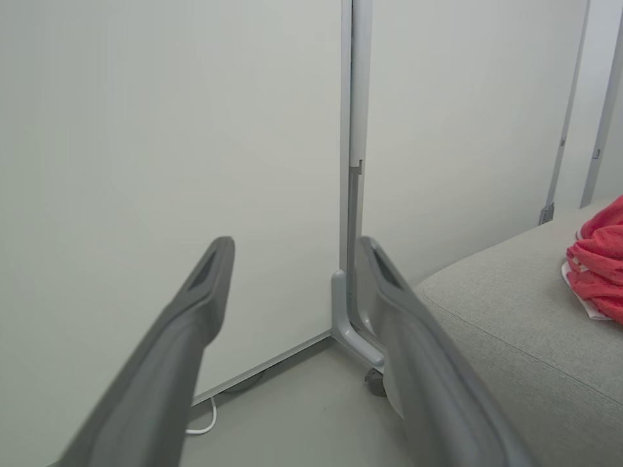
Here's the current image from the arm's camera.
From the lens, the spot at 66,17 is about 37 centimeters away.
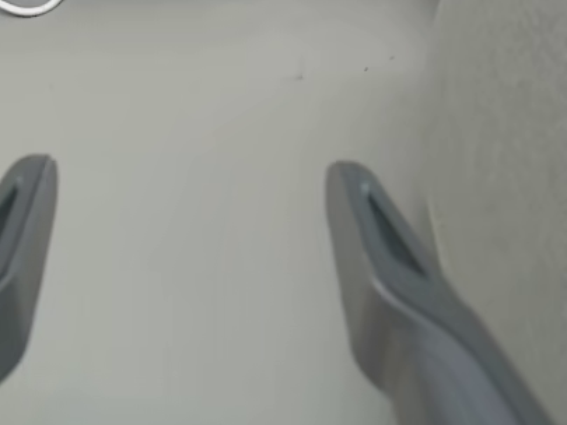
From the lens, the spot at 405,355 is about 8 centimeters away.
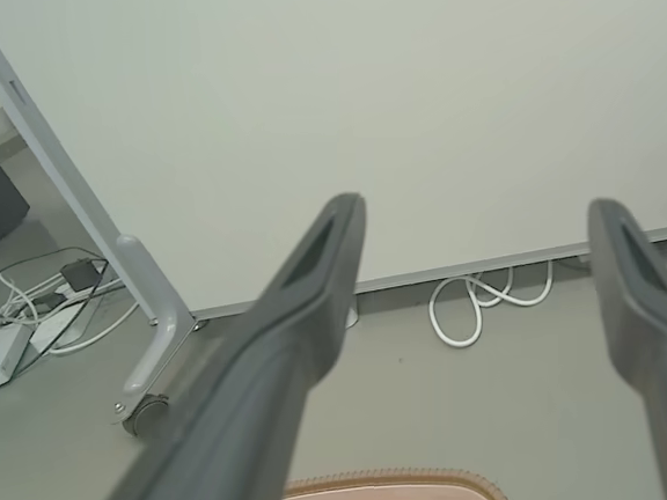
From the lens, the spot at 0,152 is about 268 centimeters away.
